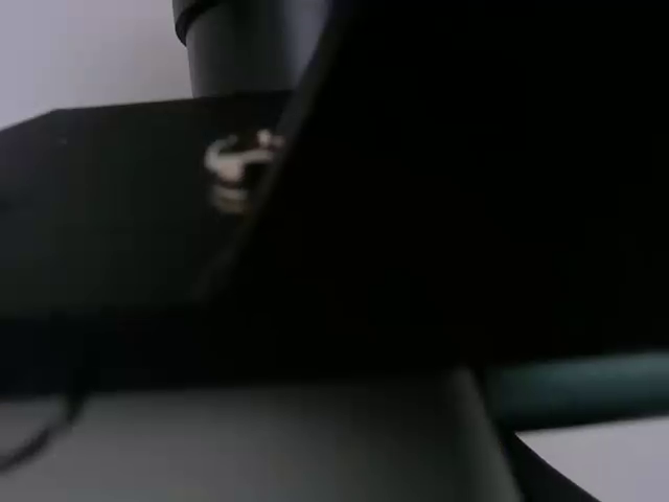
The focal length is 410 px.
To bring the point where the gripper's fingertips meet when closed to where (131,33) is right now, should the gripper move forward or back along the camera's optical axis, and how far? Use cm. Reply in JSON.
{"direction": "forward", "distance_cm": 8.2}

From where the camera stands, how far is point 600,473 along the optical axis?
13.1cm

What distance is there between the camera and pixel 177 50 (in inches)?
6.85

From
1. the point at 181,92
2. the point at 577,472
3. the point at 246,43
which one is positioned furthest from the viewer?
the point at 181,92

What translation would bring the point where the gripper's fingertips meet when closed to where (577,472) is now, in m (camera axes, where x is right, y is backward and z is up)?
(0.076, -0.037, -0.036)

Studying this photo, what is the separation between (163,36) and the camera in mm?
176

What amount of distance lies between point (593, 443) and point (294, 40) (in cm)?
14.9

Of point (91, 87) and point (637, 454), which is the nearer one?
point (637, 454)

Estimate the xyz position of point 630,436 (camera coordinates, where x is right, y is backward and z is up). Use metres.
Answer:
(0.095, -0.134, -0.060)

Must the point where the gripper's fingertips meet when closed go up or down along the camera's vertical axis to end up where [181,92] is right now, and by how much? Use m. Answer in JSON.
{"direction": "up", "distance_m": 0.102}

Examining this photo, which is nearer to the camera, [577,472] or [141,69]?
[577,472]

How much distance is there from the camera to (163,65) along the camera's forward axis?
6.78 inches

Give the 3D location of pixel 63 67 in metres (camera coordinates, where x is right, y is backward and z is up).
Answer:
(-0.120, -0.173, 0.080)

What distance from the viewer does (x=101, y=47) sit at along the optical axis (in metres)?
0.17

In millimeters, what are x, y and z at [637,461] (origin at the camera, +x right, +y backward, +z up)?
(96, -132, -68)

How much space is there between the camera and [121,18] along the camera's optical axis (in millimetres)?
179

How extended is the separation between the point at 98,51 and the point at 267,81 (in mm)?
143

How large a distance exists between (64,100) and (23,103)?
0.02 m

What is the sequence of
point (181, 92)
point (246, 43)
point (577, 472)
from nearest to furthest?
point (246, 43) < point (577, 472) < point (181, 92)

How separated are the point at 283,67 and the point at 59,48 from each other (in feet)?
0.52

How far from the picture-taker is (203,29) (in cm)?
8.3

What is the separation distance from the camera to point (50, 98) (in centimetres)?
17.0

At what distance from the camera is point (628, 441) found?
13.3cm

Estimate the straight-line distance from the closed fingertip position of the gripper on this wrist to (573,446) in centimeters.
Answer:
9.0
